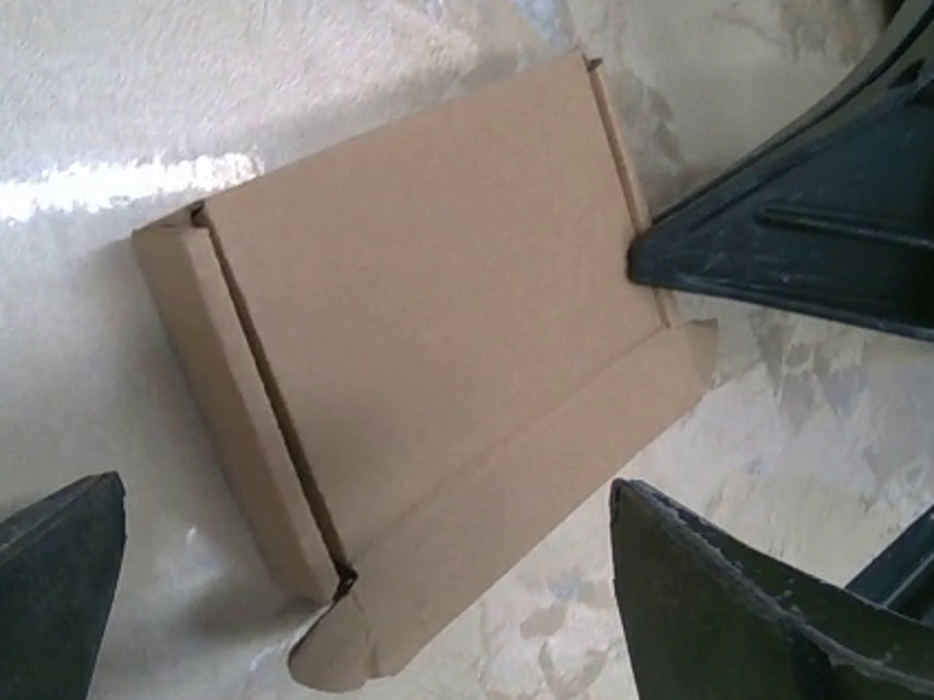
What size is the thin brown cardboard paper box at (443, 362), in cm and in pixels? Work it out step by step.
Real size ≈ 10.5 cm
Edges: (351, 139), (523, 554)
Size in pixels = √((523 − 351)² + (554 − 139)²) = 449 px
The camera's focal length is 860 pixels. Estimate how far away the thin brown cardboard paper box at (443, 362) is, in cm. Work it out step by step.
Depth = focal length × real size ÷ size in pixels = 860 × 10.5 ÷ 449 = 20.1 cm
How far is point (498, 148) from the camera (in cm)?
20.8
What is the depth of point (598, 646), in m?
0.26
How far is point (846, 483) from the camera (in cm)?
36.1
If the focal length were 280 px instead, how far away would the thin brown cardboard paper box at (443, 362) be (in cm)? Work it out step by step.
Depth = focal length × real size ÷ size in pixels = 280 × 10.5 ÷ 449 = 6.5 cm
